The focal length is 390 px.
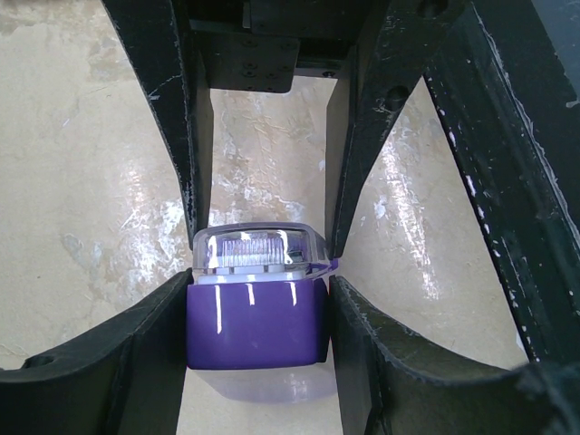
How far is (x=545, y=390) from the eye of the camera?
0.034 meters

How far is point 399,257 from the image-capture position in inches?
12.20

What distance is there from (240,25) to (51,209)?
0.271 metres

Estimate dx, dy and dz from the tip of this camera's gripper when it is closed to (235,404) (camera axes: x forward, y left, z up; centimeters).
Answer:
(13.9, 3.0, -11.4)

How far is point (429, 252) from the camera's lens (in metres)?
0.310

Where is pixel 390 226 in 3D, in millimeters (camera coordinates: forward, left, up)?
(317, -81, -7)

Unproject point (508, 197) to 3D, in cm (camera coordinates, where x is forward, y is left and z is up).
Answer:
(31.5, -17.6, 1.6)

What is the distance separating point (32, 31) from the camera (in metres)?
0.377

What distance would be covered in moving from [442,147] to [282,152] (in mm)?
136

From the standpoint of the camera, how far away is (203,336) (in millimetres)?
109

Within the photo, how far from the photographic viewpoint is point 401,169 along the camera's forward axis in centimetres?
32.8

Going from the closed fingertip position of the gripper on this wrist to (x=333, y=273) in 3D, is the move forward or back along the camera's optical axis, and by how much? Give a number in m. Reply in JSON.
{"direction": "forward", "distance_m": 0.159}

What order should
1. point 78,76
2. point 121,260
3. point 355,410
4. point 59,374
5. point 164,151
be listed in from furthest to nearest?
point 78,76
point 164,151
point 121,260
point 355,410
point 59,374

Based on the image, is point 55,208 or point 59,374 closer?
point 59,374

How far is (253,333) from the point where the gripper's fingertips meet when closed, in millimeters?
40

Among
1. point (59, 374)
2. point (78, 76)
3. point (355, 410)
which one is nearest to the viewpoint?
point (59, 374)

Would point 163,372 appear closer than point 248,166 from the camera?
Yes

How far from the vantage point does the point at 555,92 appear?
332 mm

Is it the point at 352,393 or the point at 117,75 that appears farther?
the point at 117,75

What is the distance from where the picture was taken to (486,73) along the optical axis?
0.341 meters

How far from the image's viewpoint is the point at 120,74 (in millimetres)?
361

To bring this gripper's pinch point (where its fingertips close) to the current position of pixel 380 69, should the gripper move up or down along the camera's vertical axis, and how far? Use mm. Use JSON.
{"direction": "up", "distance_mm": 73}

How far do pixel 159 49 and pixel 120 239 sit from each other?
0.237 meters

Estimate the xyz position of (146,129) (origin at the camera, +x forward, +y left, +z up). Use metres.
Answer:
(0.346, 0.129, 0.079)

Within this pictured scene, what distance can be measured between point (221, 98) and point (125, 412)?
31.1cm

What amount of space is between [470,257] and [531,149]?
106 mm

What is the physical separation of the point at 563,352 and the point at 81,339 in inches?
12.77
